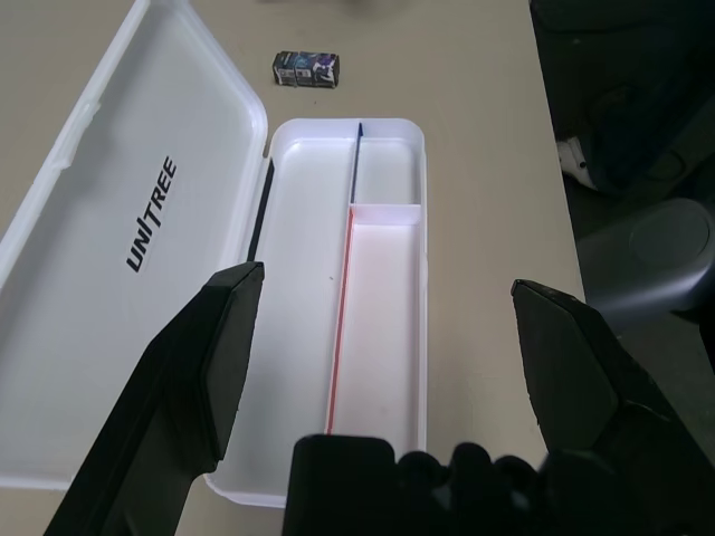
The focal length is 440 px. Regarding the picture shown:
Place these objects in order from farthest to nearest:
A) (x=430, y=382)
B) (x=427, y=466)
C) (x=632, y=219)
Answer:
(x=632, y=219)
(x=430, y=382)
(x=427, y=466)

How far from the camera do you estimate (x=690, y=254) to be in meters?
0.338

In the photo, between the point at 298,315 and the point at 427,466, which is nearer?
the point at 427,466

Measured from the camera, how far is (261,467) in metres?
0.176

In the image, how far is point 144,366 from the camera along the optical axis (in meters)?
0.079

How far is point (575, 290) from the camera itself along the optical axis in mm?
208

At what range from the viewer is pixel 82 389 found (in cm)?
14.1

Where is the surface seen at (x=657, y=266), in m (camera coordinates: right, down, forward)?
(0.242, -0.003, 0.355)

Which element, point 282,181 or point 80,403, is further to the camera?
point 282,181

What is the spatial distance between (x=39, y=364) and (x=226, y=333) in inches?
3.06

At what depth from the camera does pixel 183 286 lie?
18.7cm

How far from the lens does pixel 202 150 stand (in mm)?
210

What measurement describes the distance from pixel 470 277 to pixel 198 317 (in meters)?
0.153

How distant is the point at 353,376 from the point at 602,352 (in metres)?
0.124

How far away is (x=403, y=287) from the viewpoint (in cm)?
21.4

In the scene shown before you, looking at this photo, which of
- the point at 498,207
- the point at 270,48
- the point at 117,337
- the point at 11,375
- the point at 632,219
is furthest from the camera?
the point at 632,219

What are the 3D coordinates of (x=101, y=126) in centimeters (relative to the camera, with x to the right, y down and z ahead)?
(-9.4, -5.2, 16.0)

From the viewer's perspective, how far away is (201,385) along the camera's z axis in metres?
0.079

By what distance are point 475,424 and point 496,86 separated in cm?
21.1

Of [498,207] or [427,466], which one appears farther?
[498,207]

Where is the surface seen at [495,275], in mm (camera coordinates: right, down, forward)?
(67, 3, 215)

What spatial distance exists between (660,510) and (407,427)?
0.399ft

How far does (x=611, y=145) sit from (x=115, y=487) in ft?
4.016
